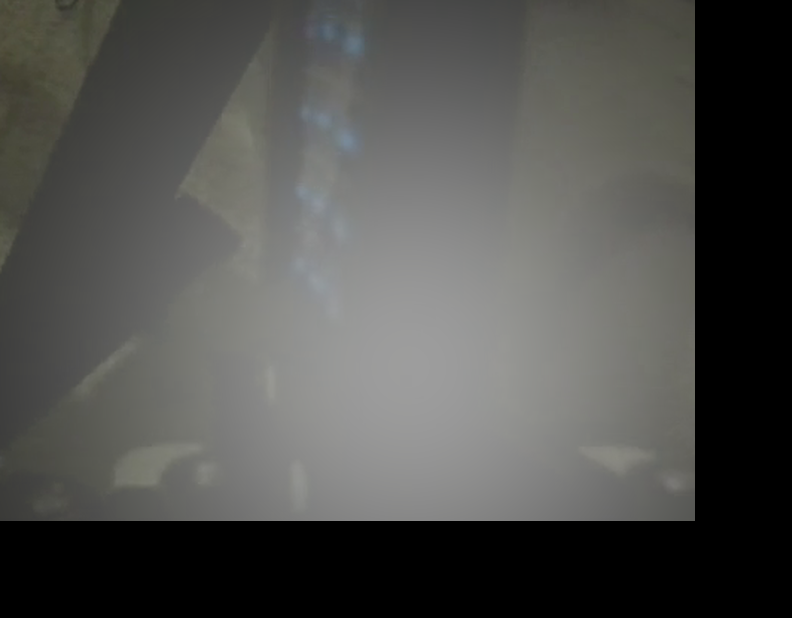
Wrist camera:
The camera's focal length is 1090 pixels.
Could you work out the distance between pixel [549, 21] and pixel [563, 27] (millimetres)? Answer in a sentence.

Measured in 3D, the distance from pixel [549, 21] to pixel [563, 27] is 12 millimetres.

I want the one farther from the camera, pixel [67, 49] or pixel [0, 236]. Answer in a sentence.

For pixel [67, 49] versus pixel [0, 236], the deeper object is pixel [67, 49].

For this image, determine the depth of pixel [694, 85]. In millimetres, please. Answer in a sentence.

The distance between the lens and pixel [694, 85] is 991 millimetres.

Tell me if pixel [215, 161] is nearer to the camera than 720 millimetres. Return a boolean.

false

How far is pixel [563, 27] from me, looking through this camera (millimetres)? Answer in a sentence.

The camera is separated from pixel [563, 27] by 927 millimetres.

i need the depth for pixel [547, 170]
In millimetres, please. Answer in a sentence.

Pixel [547, 170] appears at a camera distance of 800 millimetres.

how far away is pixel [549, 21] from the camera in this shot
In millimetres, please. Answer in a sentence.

From the lens, pixel [549, 21] is about 924 millimetres away.

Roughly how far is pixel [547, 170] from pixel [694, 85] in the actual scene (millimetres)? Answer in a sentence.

As the crow flies, pixel [547, 170] to pixel [694, 85] is 255 millimetres.

